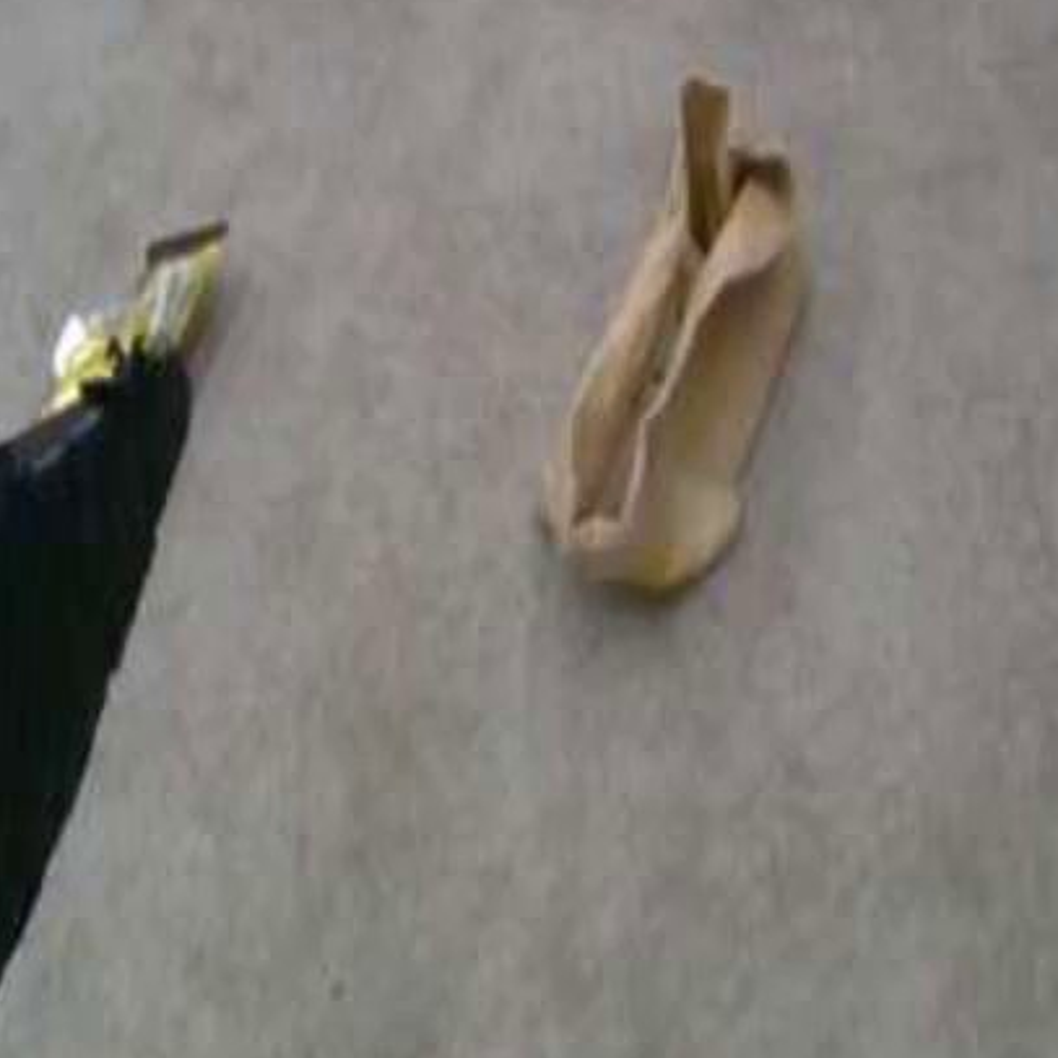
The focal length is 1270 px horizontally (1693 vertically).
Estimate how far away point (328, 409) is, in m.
0.551
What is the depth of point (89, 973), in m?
0.409
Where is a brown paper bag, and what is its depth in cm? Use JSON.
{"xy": [643, 484], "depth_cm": 43.1}
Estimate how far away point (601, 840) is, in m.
0.409
